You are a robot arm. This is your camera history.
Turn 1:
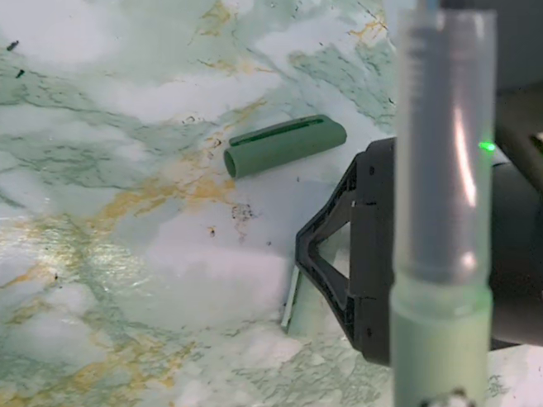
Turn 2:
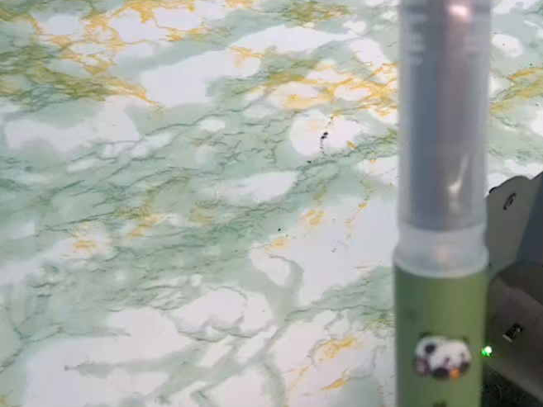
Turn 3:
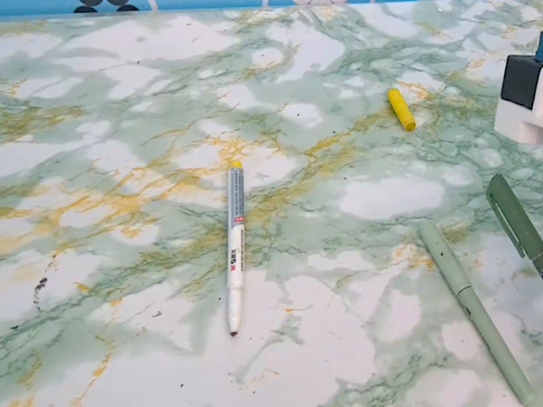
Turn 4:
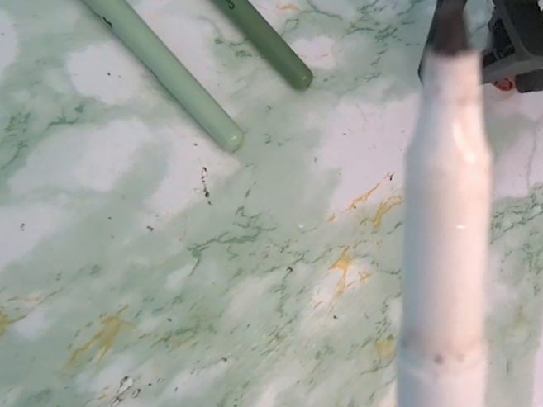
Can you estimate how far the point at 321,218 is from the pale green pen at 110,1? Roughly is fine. approx. 11 centimetres
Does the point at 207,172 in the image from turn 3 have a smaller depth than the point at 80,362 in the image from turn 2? no
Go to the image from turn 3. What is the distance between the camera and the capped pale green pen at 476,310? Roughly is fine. approx. 34 centimetres
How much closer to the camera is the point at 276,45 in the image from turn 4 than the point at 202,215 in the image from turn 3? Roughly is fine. 16 centimetres
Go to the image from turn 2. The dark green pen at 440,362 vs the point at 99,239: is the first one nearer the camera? yes
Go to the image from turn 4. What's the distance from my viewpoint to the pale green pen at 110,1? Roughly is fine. approx. 25 centimetres
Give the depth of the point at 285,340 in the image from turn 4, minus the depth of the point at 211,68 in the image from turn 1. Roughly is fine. -4 centimetres
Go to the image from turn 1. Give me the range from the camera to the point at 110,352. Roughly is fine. approx. 24 centimetres
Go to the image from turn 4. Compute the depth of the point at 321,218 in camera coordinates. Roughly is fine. approx. 24 centimetres
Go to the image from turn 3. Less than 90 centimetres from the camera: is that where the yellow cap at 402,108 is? yes
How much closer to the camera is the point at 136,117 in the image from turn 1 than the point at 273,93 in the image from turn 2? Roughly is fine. 23 centimetres
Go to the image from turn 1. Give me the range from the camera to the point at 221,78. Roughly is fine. approx. 26 centimetres
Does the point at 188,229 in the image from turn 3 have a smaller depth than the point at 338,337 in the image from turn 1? no
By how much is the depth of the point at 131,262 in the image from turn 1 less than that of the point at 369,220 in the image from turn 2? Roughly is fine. 17 centimetres
